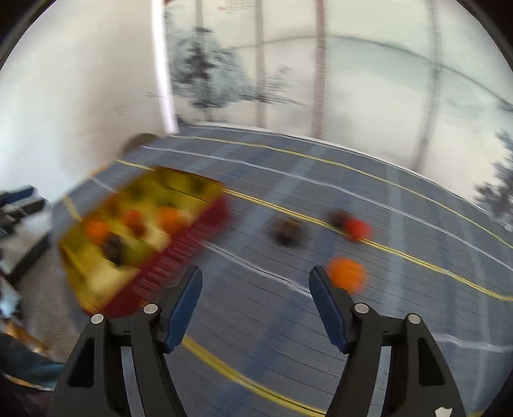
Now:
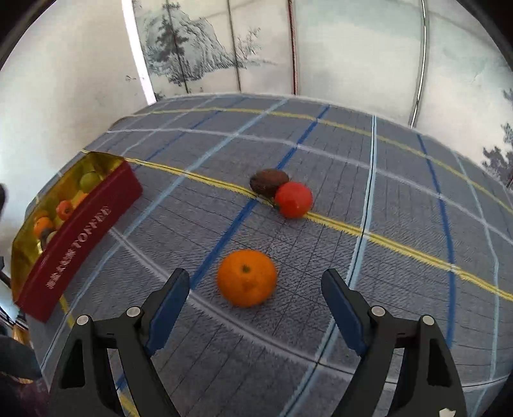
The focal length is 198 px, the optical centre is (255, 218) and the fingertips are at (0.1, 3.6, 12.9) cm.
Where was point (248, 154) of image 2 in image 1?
[312, 194]
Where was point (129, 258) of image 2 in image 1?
[249, 272]
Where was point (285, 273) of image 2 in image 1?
[370, 279]
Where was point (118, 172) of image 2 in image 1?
[217, 194]
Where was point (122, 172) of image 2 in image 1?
[220, 196]
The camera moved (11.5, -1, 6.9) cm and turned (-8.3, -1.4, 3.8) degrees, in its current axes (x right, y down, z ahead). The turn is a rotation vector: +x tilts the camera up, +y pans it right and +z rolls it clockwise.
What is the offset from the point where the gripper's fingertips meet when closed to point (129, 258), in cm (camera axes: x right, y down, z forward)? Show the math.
Same point in image 1: (249, 272)
Lens distortion: too large to triangulate
Estimated depth ≈ 15.5 cm
Right of the camera ≈ -11.9 cm
Down from the camera ≈ 3.8 cm
Offset = (right, down, depth) − fingertips = (-11.9, 3.8, 15.5) − (0.1, 3.6, 12.9) = (-12.0, 0.2, 2.6) cm
Between the fingers? no
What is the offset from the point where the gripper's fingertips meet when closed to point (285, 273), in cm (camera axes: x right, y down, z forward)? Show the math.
Same point in image 1: (370, 279)
Lens distortion: too large to triangulate
Estimated depth ≈ 13.7 cm
Right of the camera ≈ 2.1 cm
Down from the camera ≈ 4.0 cm
Offset = (right, down, depth) − fingertips = (2.1, 4.0, 13.7) − (0.1, 3.6, 12.9) = (2.0, 0.4, 0.8) cm
Between the fingers? maybe
